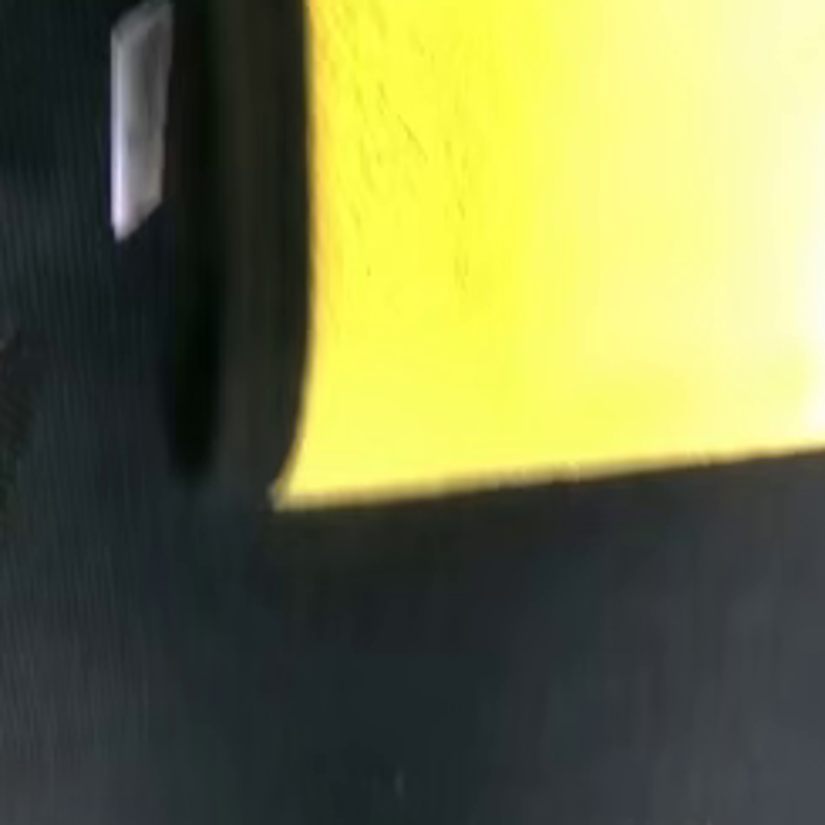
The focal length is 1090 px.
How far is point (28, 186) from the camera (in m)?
0.139
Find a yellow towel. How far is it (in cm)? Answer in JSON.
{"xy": [786, 166], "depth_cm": 14.2}
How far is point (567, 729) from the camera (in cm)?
22.5
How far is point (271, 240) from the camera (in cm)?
12.1
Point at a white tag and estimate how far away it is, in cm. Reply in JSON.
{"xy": [143, 35], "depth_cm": 13.4}
